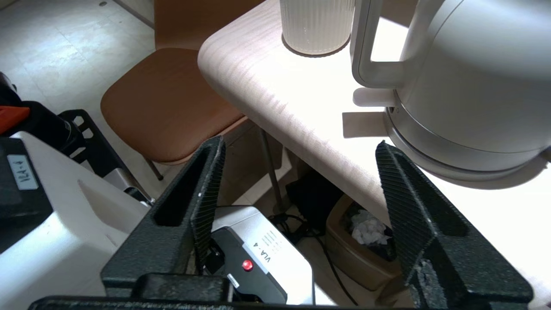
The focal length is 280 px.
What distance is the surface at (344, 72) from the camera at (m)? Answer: 0.36 m
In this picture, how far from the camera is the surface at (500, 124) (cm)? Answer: 19 cm
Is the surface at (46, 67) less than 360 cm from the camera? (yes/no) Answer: Yes
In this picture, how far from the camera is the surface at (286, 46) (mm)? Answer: 407 mm
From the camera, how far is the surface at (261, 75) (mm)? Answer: 388 mm
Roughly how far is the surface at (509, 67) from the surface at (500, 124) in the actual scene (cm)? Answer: 4 cm
